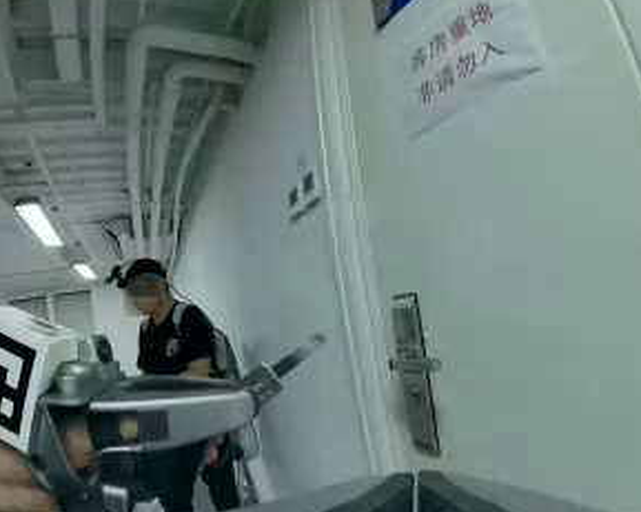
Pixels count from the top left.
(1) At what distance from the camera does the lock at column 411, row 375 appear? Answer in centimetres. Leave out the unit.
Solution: 61.0
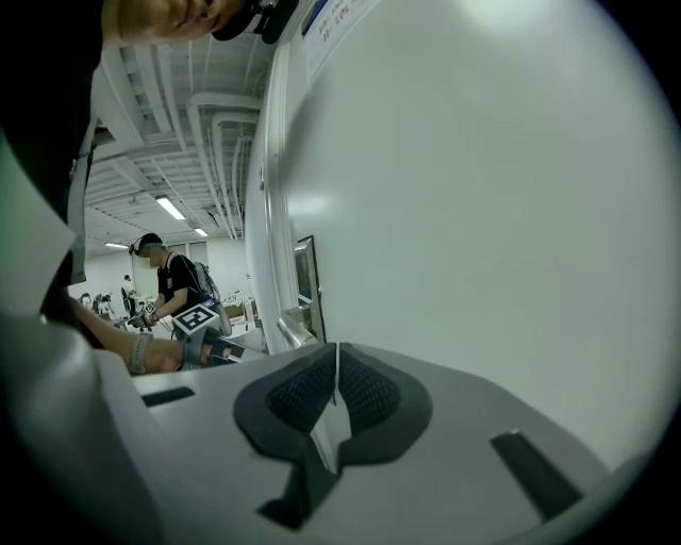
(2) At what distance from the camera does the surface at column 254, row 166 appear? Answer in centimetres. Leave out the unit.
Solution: 88.4
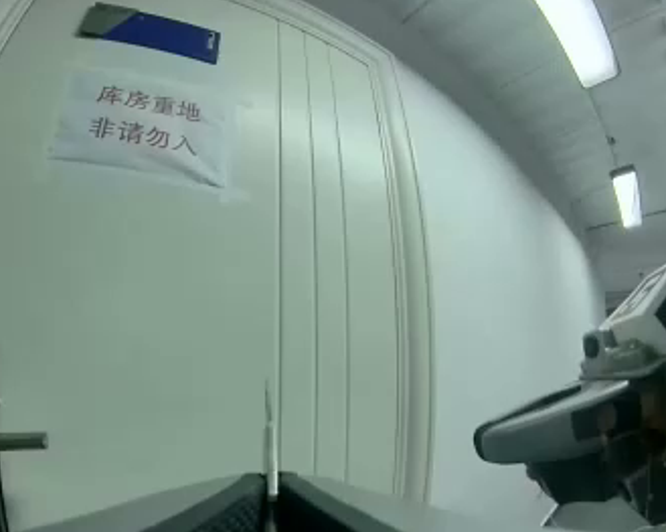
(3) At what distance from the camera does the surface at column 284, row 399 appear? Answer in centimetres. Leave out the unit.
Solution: 48.7
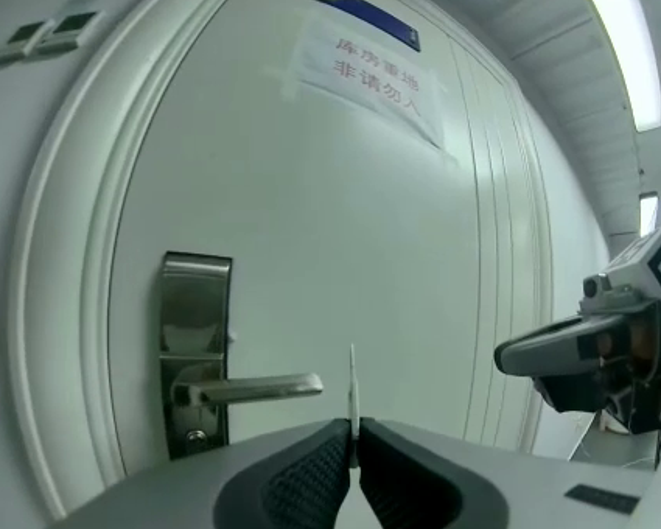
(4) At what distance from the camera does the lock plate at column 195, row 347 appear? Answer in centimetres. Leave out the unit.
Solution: 20.9
